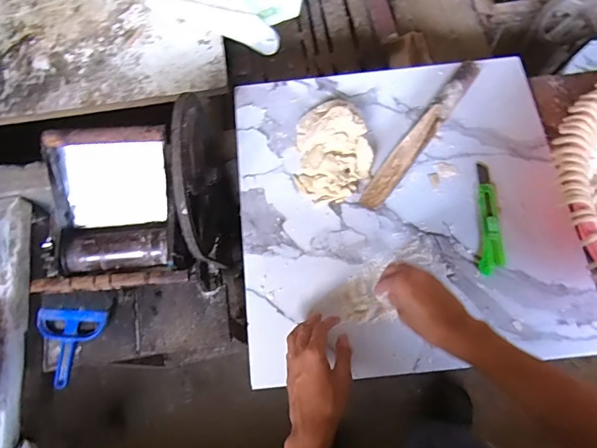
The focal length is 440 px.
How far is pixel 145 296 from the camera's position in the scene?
87.4cm

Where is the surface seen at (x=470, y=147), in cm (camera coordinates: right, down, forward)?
(27.9, -12.3, 70.6)

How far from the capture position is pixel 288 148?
714 millimetres

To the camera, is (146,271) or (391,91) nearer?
(146,271)

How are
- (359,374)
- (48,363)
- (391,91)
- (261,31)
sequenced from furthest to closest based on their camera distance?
1. (261,31)
2. (48,363)
3. (391,91)
4. (359,374)

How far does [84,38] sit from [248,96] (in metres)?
0.61

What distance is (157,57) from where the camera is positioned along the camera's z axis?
3.457 ft

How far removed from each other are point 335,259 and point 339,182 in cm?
11.8

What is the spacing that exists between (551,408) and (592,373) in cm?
127.5

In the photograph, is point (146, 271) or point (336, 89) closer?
point (146, 271)

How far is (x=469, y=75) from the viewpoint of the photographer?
71.6 cm

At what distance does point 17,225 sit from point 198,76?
52.1 cm

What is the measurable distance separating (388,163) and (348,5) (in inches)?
33.99

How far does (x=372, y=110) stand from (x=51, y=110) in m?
0.75

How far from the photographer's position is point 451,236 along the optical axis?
2.144ft

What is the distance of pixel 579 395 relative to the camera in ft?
1.31

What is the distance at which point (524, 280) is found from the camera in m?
0.63

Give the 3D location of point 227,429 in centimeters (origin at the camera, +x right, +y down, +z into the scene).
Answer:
(-22.1, 64.3, 136.3)

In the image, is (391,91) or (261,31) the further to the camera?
(261,31)

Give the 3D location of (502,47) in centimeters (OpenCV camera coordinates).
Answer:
(53.7, -46.3, 114.7)

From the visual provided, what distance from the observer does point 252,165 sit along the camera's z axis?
27.81 inches

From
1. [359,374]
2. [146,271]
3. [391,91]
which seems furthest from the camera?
[391,91]

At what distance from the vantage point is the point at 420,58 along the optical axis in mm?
1206
